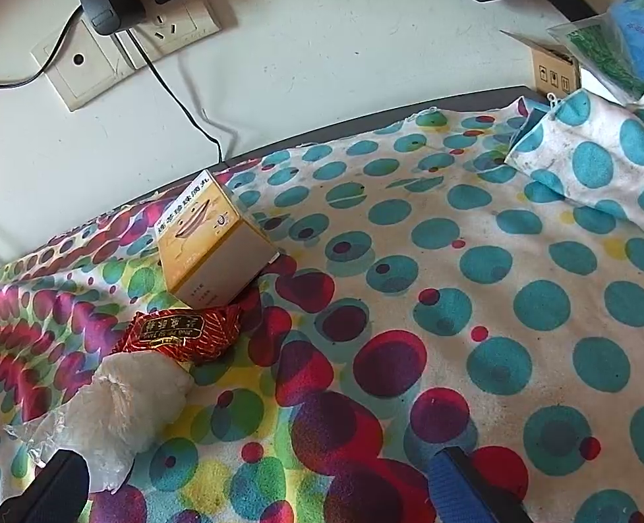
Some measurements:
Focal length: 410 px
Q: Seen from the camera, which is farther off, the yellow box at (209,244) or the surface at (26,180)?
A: surface at (26,180)
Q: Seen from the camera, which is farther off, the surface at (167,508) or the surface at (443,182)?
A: surface at (443,182)
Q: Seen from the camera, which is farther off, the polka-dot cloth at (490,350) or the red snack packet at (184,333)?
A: red snack packet
